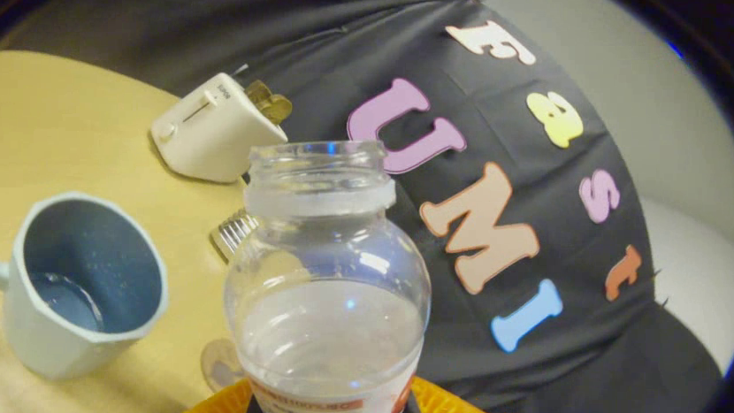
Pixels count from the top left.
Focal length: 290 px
In this image, the depth of the open bottle at (328,305) is roughly 7.0 cm.
Along the viewing axis, the toaster at (215,126) lies beyond the spot at pixel (391,409) by 27.1 cm.
The camera sees the small ribbed cap at (232,232) at a depth of 34.1 cm.
In camera coordinates, the spot at pixel (516,222) has a depth of 83.0 cm.
